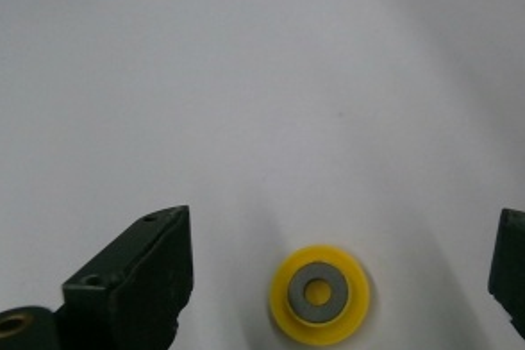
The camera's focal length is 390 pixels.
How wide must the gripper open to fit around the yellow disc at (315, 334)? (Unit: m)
0.030
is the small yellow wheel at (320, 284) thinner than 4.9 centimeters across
Yep.
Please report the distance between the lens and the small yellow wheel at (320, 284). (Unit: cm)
12.1
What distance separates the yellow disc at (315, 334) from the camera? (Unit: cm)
11.4
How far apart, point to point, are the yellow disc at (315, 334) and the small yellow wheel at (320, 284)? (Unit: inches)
0.6
